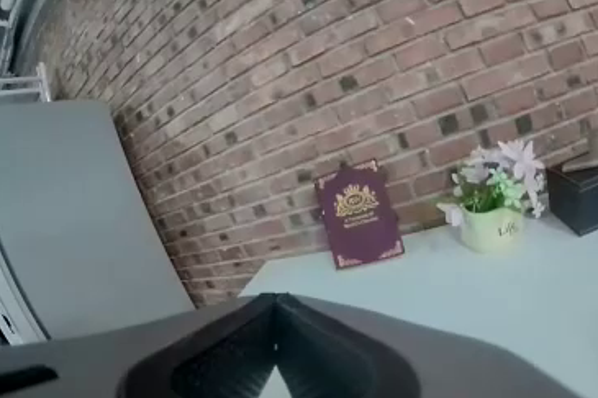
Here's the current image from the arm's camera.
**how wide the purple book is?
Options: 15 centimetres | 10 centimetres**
15 centimetres

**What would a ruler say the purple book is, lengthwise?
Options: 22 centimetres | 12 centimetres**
22 centimetres

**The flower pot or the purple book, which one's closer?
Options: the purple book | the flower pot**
the flower pot

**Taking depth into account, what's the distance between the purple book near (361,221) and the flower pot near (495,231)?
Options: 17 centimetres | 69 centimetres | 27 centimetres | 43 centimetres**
27 centimetres

